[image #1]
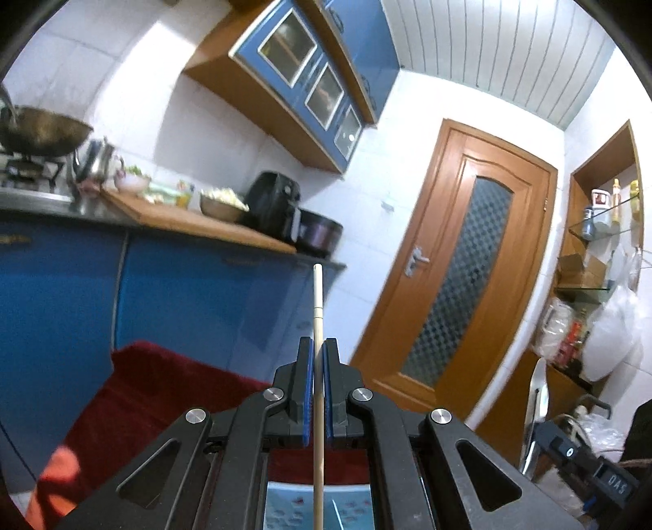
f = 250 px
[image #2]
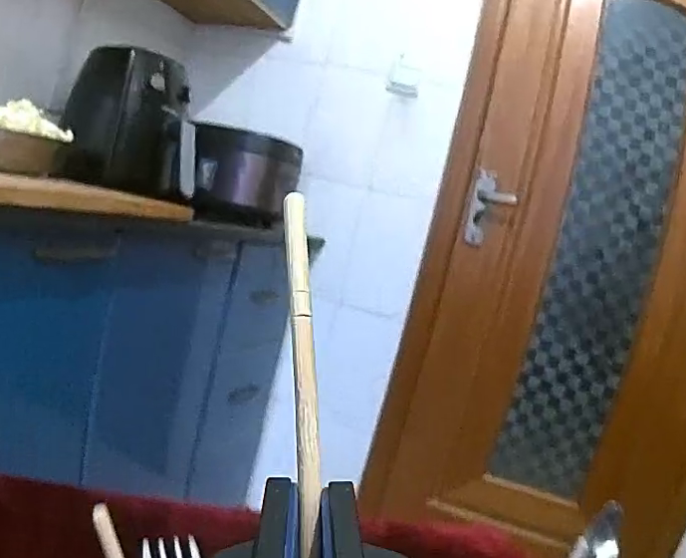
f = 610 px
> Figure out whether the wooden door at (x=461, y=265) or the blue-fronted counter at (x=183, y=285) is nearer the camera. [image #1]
the blue-fronted counter
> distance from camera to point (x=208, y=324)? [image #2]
114.9 cm
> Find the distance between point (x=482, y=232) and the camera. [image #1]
121.8 cm
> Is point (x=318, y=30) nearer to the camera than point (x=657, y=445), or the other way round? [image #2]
point (x=657, y=445)
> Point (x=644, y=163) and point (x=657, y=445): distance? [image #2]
68.8 cm
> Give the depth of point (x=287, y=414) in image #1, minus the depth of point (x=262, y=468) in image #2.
-154.5 cm
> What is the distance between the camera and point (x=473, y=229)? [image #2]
146.6 cm
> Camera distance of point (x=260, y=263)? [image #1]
79.8 cm
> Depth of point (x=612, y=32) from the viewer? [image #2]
136.1 cm
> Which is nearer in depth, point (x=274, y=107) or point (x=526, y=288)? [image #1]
point (x=274, y=107)
